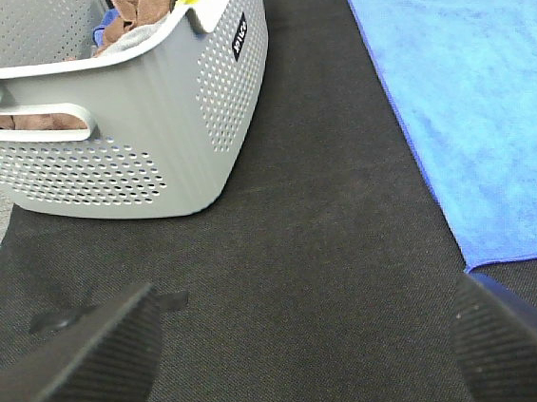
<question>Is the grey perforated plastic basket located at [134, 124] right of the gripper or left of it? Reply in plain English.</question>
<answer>Easy: left.</answer>
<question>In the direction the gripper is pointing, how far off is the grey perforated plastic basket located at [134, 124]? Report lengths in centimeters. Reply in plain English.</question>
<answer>About 24.3 centimeters, forward only.</answer>
